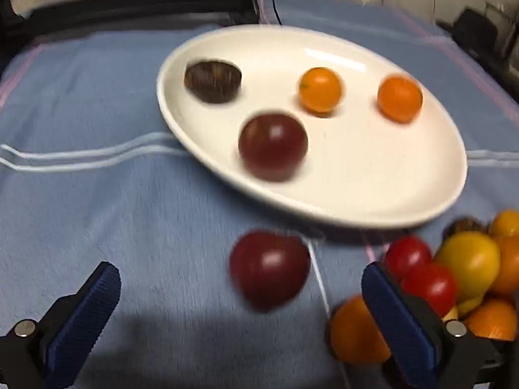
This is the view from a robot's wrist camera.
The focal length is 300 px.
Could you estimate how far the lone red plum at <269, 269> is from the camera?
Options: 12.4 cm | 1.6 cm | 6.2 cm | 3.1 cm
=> 12.4 cm
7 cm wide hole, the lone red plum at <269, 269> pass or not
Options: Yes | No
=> Yes
